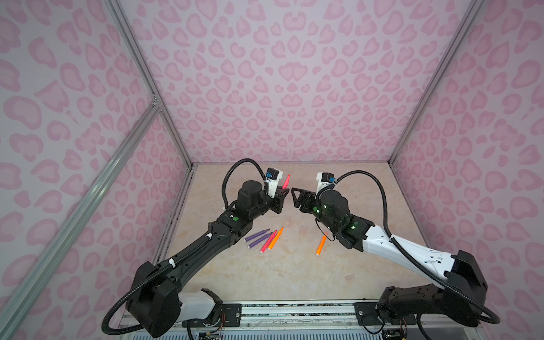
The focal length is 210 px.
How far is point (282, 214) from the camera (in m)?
1.018
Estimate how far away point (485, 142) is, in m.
0.714
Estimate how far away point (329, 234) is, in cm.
94.8
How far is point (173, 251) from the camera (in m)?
0.914
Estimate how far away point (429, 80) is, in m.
0.904
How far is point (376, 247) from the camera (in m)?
0.524
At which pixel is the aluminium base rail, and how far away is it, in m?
(328, 309), 0.768 m
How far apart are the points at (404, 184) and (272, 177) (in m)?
0.879
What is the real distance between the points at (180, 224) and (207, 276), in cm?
29.6
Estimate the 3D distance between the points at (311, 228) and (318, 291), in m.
0.261
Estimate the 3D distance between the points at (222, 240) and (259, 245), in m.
0.411
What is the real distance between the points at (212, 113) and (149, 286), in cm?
79.5
